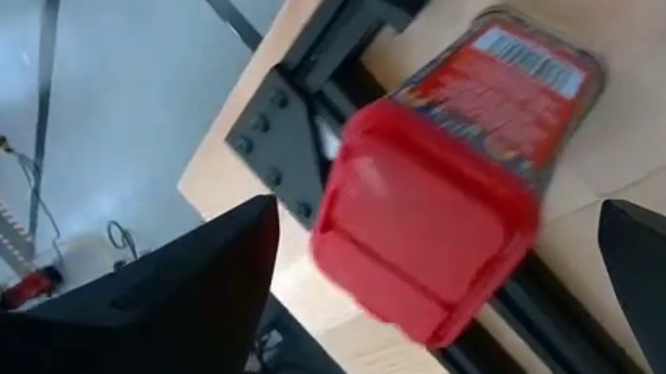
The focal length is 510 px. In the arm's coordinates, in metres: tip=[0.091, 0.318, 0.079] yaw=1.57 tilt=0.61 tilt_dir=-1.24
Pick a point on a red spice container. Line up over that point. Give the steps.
Red spice container: at (454, 200)
Going straight down, the gripper lands at: (427, 222)
Offset right in the picture ≈ 0.006 m
Offset up in the picture ≈ 0.009 m
Picture right, in the arm's axes = (cos(yaw), sin(yaw)) = (cos(1.57), sin(1.57)) = (0.001, 1.000)
Picture up, in the arm's axes = (-sin(yaw), cos(yaw)) = (-1.000, 0.001)
Move = offset right × picture right + offset up × picture up = 0.006 × (0.001, 1.000) + 0.009 × (-1.000, 0.001) = (-0.009, 0.006) m
New position = tip + move = (0.091, 0.318) + (-0.009, 0.006) = (0.082, 0.324) m
Length of the move = √((-0.009)² + 0.006²) = 0.011 m
Lined up before the move (within 0.02 m)? 0.011 < 0.02, so yes
